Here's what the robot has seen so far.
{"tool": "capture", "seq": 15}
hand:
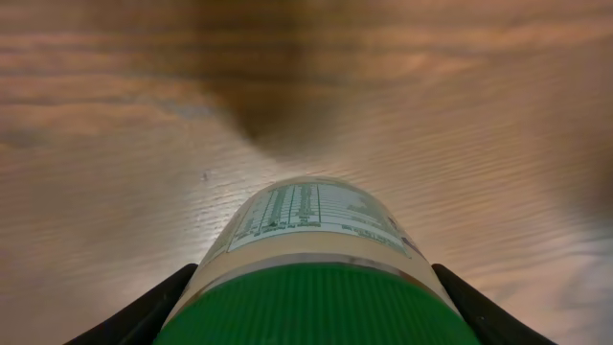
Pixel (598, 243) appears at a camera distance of 10.7 inches.
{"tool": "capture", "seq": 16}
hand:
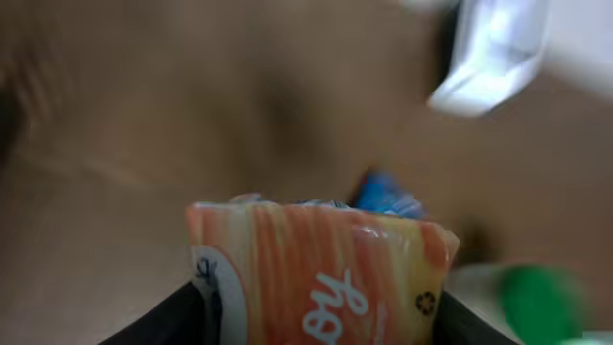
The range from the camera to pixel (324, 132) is 12.6 inches.
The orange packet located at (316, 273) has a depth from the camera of 2.7 inches.
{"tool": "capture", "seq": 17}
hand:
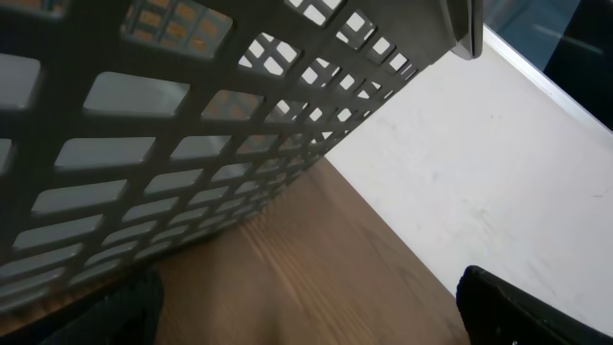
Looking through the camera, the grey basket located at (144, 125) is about 3.6 inches away.
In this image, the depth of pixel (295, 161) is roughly 9.1 inches.
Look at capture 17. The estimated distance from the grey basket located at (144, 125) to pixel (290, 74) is 2.2 inches.
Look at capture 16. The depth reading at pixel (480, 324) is 2.4 inches.
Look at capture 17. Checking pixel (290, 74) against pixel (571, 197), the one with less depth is pixel (290, 74).
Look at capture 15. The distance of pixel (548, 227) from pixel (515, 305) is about 2.9 inches.
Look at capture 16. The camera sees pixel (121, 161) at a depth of 10.2 inches.
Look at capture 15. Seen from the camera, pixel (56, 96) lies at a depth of 6.4 inches.
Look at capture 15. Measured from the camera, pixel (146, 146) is 7.0 inches away.
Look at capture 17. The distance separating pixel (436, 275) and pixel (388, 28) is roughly 22.7 inches.
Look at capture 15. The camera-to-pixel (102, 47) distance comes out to 6.4 inches.
